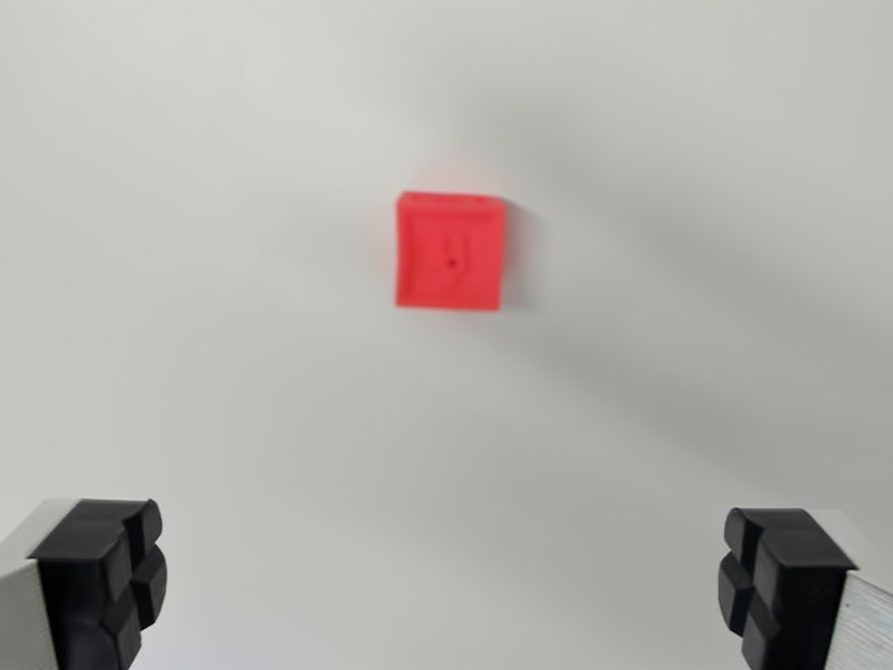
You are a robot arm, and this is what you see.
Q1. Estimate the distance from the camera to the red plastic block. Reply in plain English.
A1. The depth is 0.352 m.

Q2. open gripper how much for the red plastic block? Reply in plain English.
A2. That'd be about 0.051 m.

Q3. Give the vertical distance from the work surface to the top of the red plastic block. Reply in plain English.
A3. It reaches 0.050 m.

